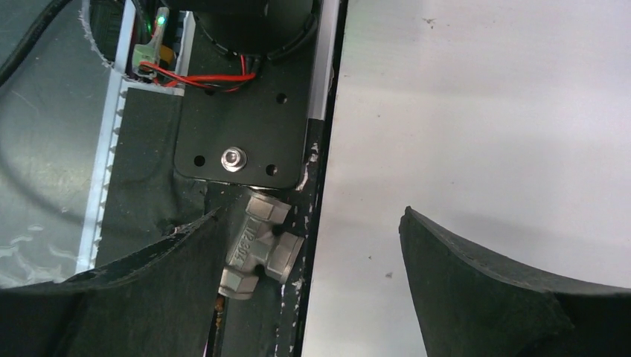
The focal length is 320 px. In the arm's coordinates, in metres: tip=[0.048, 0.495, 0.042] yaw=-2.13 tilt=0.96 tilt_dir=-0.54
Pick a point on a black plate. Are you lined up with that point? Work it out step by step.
Black plate: pixel (245, 134)
Going straight down, the gripper lands at: (317, 211)
Error right in the image ≈ -0.040 m
Error up in the image ≈ 0.042 m
Image right, in the arm's axes = (cos(yaw), sin(yaw)) = (cos(-2.13), sin(-2.13)) = (-0.531, -0.848)
Image up, in the arm's axes = (-sin(yaw), cos(yaw)) = (0.848, -0.531)
Move = error right × image right + error up × image up = -0.040 × (-0.531, -0.848) + 0.042 × (0.848, -0.531) = (0.057, 0.012) m
Target = tip + move = (0.048, 0.495) + (0.057, 0.012) = (0.105, 0.507) m
Distance to move = √(0.057² + 0.012²) = 0.058 m
Lined up (within 0.02 m)? 0.058 ≥ 0.02, so no
